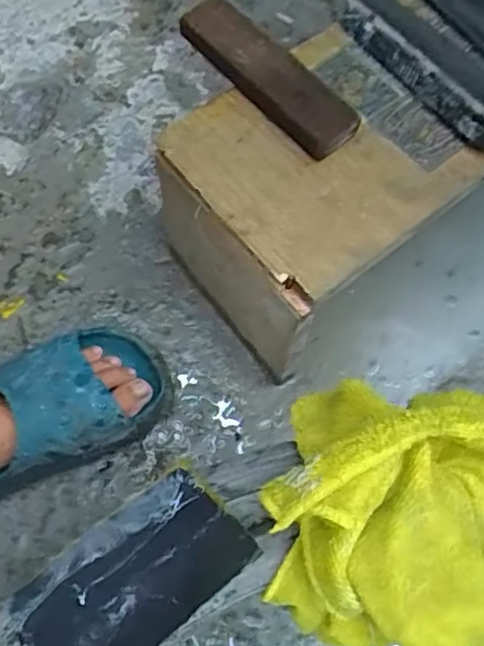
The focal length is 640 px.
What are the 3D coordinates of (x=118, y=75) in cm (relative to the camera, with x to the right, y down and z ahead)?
(-14.3, -28.6, 72.6)

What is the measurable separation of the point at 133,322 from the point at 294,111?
10.27 inches

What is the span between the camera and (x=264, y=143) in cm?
47.4

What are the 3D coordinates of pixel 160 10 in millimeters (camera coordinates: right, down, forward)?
(-99, -380, 765)

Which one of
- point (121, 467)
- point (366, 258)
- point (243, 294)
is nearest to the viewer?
point (366, 258)

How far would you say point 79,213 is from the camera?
2.176ft

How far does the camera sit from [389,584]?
0.291 meters

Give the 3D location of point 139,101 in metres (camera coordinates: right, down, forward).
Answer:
(-0.117, -0.251, 0.714)

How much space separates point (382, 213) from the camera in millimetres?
450

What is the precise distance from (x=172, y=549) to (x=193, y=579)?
0.059 ft

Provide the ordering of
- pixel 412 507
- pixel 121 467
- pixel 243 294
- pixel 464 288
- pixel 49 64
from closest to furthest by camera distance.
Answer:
pixel 412 507 < pixel 243 294 < pixel 121 467 < pixel 464 288 < pixel 49 64

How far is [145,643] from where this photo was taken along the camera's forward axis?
0.296 m

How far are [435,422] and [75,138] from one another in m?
0.548

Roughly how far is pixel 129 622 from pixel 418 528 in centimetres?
14.0

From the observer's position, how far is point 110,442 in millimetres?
542

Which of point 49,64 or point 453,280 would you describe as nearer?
point 453,280

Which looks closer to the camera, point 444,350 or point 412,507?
point 412,507

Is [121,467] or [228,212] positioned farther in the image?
[121,467]

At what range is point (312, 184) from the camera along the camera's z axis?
46.1 cm

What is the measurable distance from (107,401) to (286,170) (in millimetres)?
238

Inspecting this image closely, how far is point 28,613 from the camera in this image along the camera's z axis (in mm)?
315

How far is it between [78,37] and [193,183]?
40.6 centimetres

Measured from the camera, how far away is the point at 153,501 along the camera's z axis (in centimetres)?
33.0
